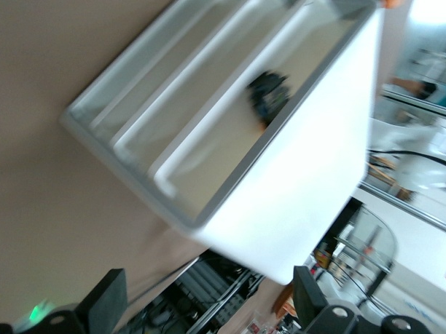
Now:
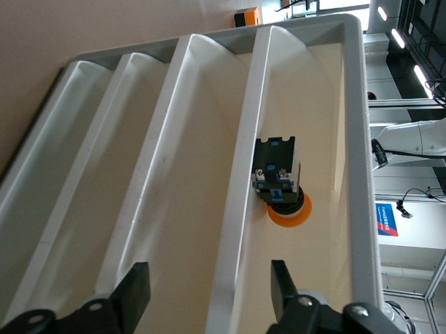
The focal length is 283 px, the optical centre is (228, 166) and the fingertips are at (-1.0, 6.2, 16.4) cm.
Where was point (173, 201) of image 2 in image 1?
[202, 89]
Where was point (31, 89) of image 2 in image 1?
out of view
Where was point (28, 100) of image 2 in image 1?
[155, 4]
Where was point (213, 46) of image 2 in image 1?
[273, 0]
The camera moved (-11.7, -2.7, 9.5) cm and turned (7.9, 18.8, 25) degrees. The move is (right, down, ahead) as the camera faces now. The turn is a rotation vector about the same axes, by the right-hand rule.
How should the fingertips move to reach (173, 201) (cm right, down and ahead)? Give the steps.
Same point in image 1: (202, 89)
Lens distortion: small
Corrected for the turn = (202, 89) rotated by (-7.9, -18.8, -25) degrees = (81, 164)
Shift in x = 81 - 173 = -92 px
Pixels from centre = 81 - 228 = -147 px
Depth = (focal length * move right - pixels from centre * move ahead) / shift = (283 * (-11.7) - (-147) * 9.5) / (-92) = (-3311.1 - (-1396.5)) / (-92) = -1914.6 / (-92) = 20.8 cm
Right of the camera = (x - centre x) * depth / focal length = (173 - 228) * 20.8 / 283 = -4.0 cm
Down from the camera = (y - centre y) * depth / focal length = (201 - 166) * 20.8 / 283 = 2.6 cm
From the fingertips = (right, down, depth) - fingertips = (-4.0, 2.6, 20.8) - (-1.0, 6.2, 16.4) = (-3.0, -3.6, 4.4) cm
Would the fingertips close on that exact spot? no
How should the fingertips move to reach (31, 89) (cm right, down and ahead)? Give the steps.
Same point in image 1: out of view, so can't triangulate
Estimated depth: about 26.5 cm
Right of the camera: about -18.7 cm
Down from the camera: about -7.3 cm
From the fingertips = (right, down, depth) - fingertips = (-18.7, -7.3, 26.5) - (-1.0, 6.2, 16.4) = (-17.7, -13.5, 10.1) cm
Would the fingertips close on that exact spot? no
